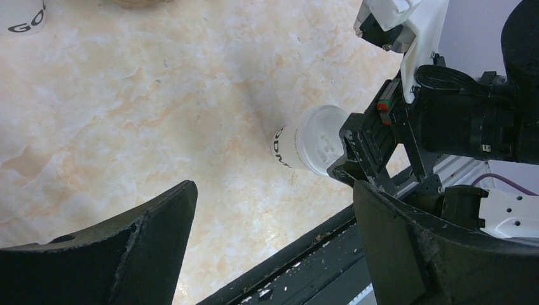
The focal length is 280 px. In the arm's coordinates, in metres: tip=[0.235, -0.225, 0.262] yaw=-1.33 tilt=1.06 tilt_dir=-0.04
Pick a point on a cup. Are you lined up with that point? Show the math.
Cup: at (307, 149)
Spot straight below the gripper: (190, 186)
Offset right in the picture ≈ 0.117 m
Offset up in the picture ≈ 0.046 m
Picture right, in the arm's axes = (cos(yaw), sin(yaw)) = (cos(-1.33), sin(-1.33)) = (0.238, -0.971)
Picture up, in the arm's axes = (-sin(yaw), cos(yaw)) = (0.971, 0.238)
Move = offset right × picture right + offset up × picture up = 0.117 × (0.238, -0.971) + 0.046 × (0.971, 0.238) = (0.073, -0.103) m
Goal = tip + move = (0.235, -0.225) + (0.073, -0.103) = (0.308, -0.328) m
Distance to move = √(0.073² + (-0.103)²) = 0.126 m
Lined up (within 0.02 m)? 0.126 ≥ 0.02, so no
